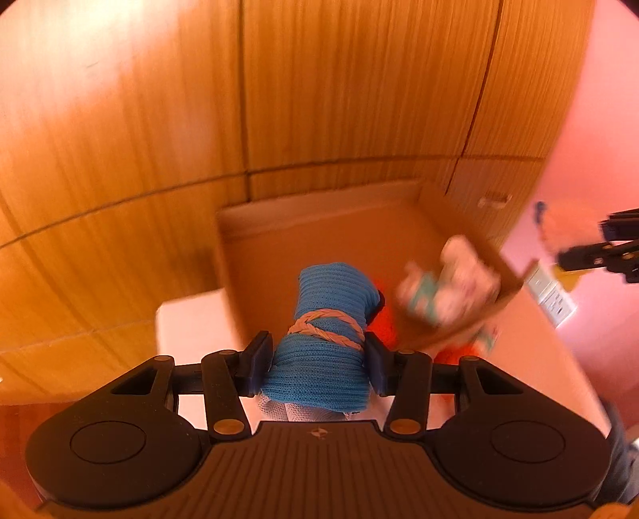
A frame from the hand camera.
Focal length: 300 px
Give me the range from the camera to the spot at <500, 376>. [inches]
Its depth is about 3 inches.
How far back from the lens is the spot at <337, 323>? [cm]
It's 13 centimeters away.
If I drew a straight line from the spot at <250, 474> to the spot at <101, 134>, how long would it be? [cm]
33 centimeters
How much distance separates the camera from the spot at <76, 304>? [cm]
Close to 36 centimeters.
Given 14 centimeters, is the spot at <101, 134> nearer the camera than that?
no
